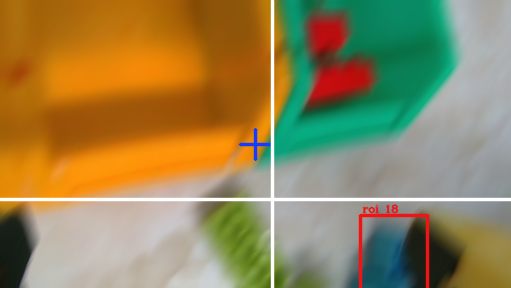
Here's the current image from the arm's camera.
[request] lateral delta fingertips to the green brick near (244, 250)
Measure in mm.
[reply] Right 18 mm
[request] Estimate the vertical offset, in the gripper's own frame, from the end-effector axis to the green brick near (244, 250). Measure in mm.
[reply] Down 121 mm
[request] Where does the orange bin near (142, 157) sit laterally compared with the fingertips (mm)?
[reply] Left 36 mm
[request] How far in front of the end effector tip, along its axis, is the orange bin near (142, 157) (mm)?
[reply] Around 84 mm
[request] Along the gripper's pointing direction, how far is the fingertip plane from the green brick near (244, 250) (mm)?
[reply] Around 100 mm
